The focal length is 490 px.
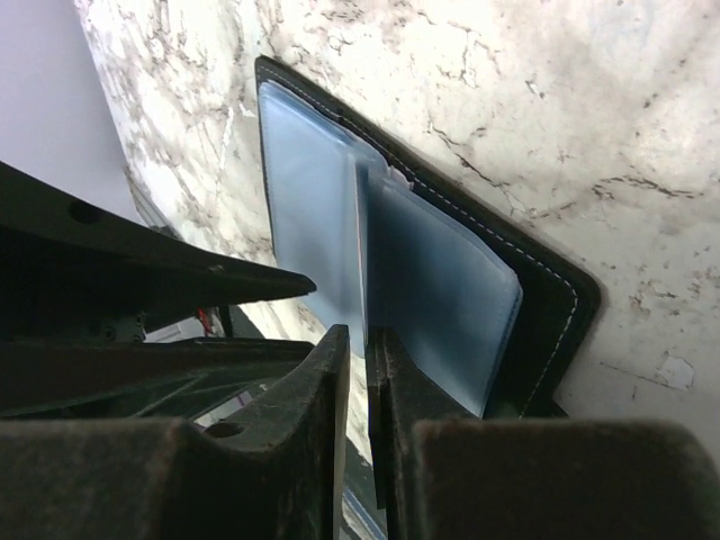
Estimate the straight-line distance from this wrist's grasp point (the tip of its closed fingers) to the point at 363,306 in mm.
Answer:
29

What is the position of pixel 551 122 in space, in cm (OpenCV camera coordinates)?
(3.9, -3.0, 9.7)

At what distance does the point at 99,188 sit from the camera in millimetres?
700

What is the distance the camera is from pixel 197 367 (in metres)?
0.157

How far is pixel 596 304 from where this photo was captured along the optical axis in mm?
101

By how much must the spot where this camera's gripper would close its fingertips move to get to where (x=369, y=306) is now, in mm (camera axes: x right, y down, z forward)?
(3, -6, 25)

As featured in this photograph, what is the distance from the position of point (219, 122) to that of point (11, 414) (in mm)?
191

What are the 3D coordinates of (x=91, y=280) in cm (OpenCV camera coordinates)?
(-8.8, 0.4, 16.4)

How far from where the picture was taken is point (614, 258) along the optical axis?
96 millimetres

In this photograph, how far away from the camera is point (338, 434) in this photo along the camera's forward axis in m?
0.111

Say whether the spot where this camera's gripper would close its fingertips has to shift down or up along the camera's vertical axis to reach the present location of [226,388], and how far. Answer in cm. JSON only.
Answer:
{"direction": "down", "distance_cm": 2.5}

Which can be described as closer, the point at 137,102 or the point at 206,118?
the point at 206,118

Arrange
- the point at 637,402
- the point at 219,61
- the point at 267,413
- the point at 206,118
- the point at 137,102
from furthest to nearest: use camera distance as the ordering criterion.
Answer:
the point at 137,102, the point at 206,118, the point at 219,61, the point at 637,402, the point at 267,413

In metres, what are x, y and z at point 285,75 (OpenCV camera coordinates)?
(-0.027, -0.071, 0.181)

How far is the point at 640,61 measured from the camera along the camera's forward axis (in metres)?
0.079

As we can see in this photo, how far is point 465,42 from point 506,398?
91 millimetres

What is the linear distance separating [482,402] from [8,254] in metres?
0.144

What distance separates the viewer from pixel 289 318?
0.299 meters

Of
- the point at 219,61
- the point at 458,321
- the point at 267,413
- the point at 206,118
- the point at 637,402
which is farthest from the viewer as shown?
the point at 206,118

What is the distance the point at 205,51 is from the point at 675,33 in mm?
237

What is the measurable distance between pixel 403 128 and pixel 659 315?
0.082m

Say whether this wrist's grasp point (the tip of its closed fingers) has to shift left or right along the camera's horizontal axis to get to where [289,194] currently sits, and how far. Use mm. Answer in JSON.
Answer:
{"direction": "left", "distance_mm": 29}

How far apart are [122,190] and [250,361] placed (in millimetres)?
651

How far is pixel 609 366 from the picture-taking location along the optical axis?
10.6 cm

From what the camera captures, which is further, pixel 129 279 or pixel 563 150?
pixel 129 279

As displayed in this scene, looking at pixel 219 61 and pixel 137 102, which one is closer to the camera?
pixel 219 61

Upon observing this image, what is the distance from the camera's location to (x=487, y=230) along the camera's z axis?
0.387 feet
